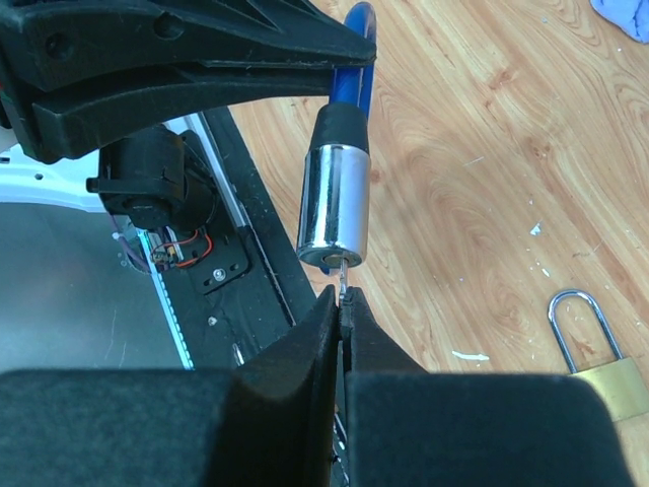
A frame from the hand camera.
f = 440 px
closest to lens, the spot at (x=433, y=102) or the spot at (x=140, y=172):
The spot at (x=140, y=172)
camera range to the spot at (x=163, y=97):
6.5 inches
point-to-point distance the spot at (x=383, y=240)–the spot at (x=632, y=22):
13.1 inches
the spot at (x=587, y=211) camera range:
15.6 inches
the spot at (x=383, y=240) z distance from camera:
17.8 inches
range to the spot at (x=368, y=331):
4.1 inches
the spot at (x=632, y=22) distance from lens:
16.0 inches
